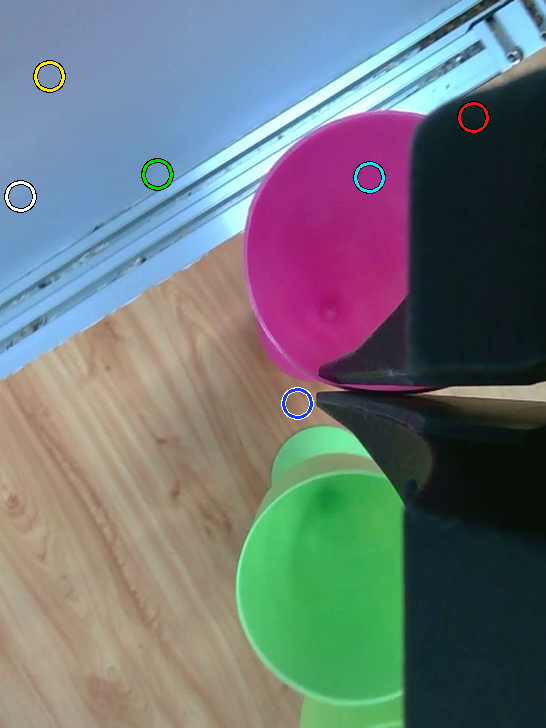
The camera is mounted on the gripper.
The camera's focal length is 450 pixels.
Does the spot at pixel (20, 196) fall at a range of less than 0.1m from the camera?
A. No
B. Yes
A
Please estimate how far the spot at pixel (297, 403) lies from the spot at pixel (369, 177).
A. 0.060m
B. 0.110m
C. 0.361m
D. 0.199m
D
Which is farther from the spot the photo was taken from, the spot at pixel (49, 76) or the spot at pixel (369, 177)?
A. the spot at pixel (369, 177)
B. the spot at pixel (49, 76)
B
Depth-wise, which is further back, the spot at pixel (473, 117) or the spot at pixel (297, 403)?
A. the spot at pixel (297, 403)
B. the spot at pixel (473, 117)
A
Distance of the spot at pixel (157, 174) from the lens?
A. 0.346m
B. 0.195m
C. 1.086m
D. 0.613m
A
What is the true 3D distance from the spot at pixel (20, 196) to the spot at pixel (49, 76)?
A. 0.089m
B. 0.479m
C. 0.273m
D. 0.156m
A
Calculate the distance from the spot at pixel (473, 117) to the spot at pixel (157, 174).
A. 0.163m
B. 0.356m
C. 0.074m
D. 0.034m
B
